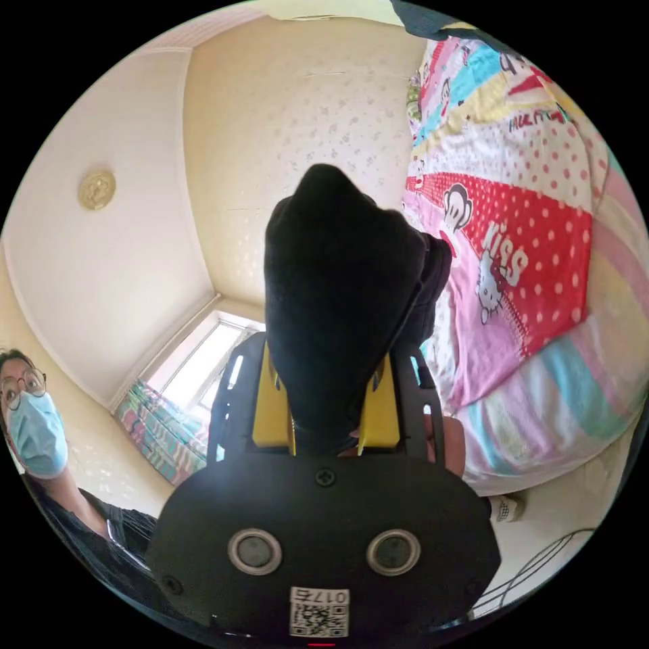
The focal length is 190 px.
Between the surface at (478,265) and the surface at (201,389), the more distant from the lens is the surface at (201,389).
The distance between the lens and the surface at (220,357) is 2.3 meters.
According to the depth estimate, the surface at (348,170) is 1.3 meters from the camera.
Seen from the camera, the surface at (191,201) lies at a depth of 1.8 meters.
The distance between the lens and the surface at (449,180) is 0.3 meters.
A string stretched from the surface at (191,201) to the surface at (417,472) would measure 3.0 meters.
